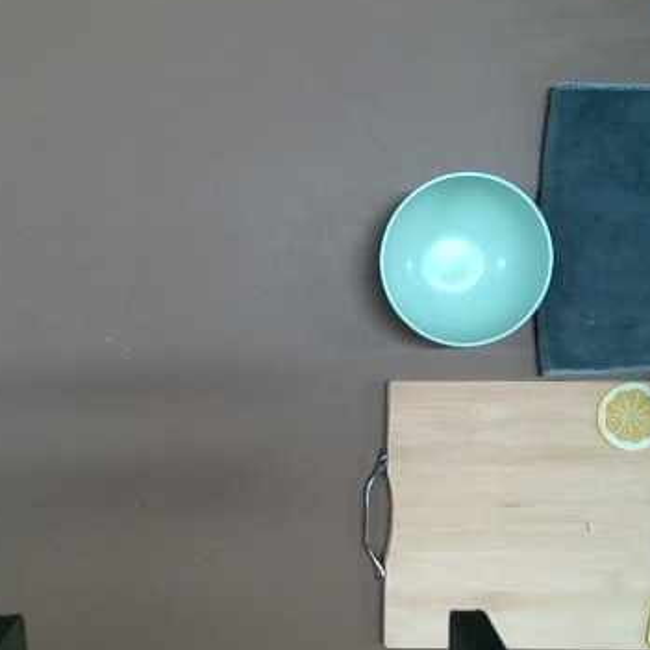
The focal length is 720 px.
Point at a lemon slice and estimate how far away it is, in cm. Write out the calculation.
Location: (630, 415)
Edge pixels: (633, 382), (633, 449)
Size in the image = 449 - 382 = 67 px
Actual size ~ 5.7 cm
Distance = focal length * actual size / size in the image = 720 * 5.7 / 67 = 61.3 cm
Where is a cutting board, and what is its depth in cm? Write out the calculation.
Location: (525, 521)
Edge pixels: (576, 649), (579, 382)
Size in the image = sqrt((579 - 576)**2 + (649 - 382)**2) = 267 px
Actual size ~ 23.6 cm
Distance = focal length * actual size / size in the image = 720 * 23.6 / 267 = 63.6 cm
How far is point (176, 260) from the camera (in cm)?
60.4
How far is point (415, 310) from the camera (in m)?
0.583
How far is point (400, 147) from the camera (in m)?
0.592
